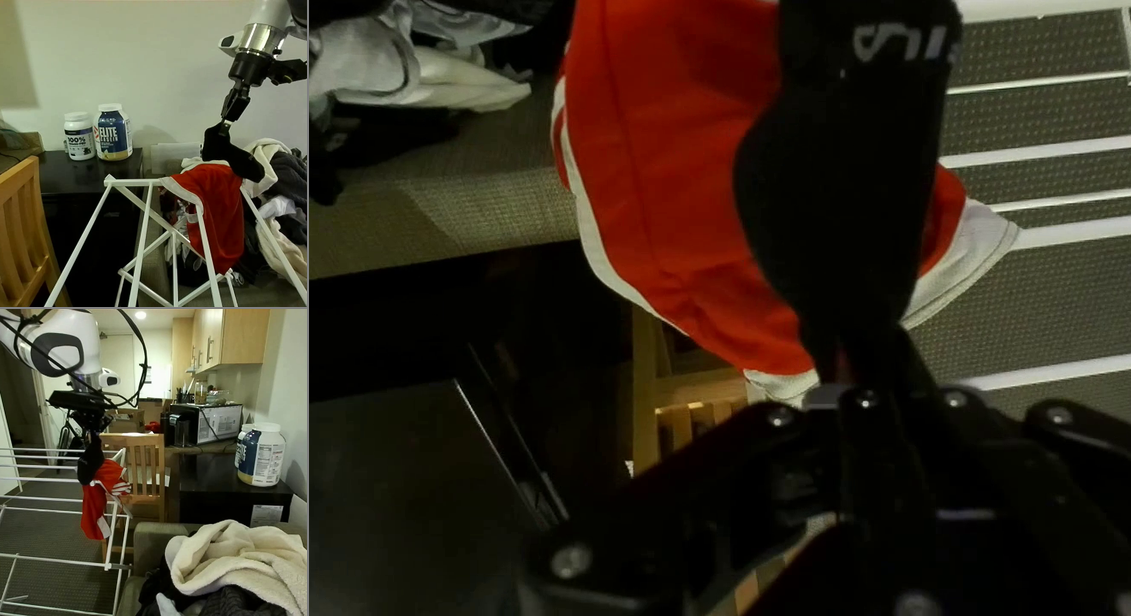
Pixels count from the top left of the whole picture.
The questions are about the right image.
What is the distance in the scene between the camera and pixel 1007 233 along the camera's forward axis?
0.975 feet

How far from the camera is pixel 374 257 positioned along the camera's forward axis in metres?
0.695

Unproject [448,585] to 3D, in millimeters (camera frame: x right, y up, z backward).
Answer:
(-344, -355, -824)

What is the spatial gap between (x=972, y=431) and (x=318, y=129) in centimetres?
65.6

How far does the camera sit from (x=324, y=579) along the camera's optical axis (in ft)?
2.569

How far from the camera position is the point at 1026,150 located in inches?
18.31

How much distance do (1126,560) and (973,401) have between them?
54 mm

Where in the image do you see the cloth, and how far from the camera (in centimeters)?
(680, 154), 23.9 centimeters

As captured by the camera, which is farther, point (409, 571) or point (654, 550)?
point (409, 571)

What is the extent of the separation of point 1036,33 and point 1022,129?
21.9 cm

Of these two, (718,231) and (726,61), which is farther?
(718,231)

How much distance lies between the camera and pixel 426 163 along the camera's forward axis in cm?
66.4

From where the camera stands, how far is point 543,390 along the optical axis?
0.887 meters

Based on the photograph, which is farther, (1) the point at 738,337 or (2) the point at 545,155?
(2) the point at 545,155

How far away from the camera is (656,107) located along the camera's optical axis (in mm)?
231

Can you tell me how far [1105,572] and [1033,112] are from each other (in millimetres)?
1516

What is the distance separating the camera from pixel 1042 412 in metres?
0.118

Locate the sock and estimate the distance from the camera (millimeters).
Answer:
[848,188], 156 millimeters

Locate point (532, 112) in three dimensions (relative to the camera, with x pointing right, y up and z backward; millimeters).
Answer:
(-207, 217, -713)
